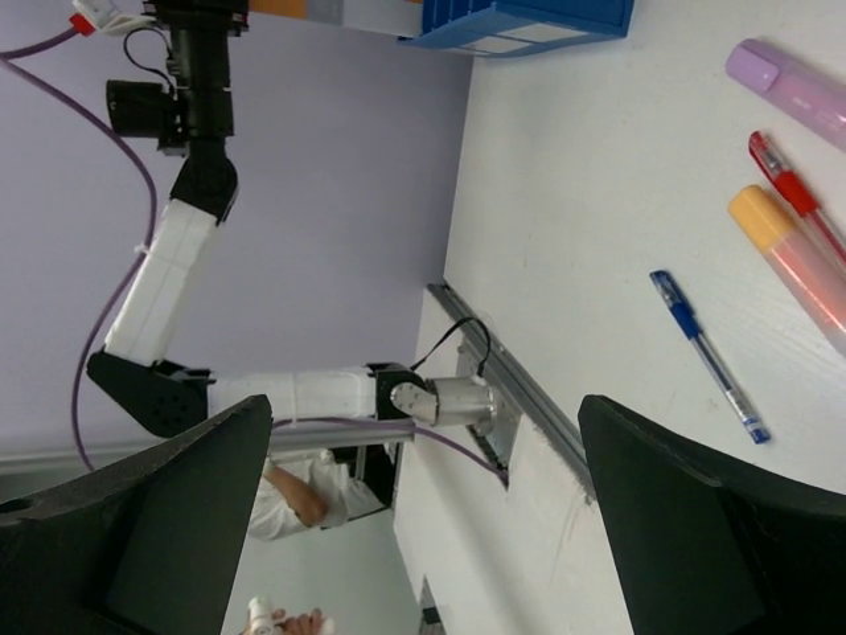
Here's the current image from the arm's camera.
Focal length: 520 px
(1) whats the distance to the red pen at pixel (x=764, y=152) from the gripper fingers
Solution: The distance from the fingertips to the red pen at pixel (x=764, y=152) is 0.294 m.
(2) Figure out whether the pink highlighter at pixel (x=812, y=98) lies left or right of the hand.
Solution: Relative to my fingers, the pink highlighter at pixel (x=812, y=98) is on my right.
(3) Give the horizontal offset in the image from the fingertips to the orange highlighter at pixel (x=807, y=271).
Solution: The side offset from the fingertips to the orange highlighter at pixel (x=807, y=271) works out to 0.213 m to the right.
(4) Advance the TCP 0.2 m along its approach direction: would it remain short of the orange highlighter at pixel (x=807, y=271)?
Solution: nope
(5) Going 0.09 m along the direction the fingers point: short of the pink highlighter at pixel (x=812, y=98) still?
Solution: yep
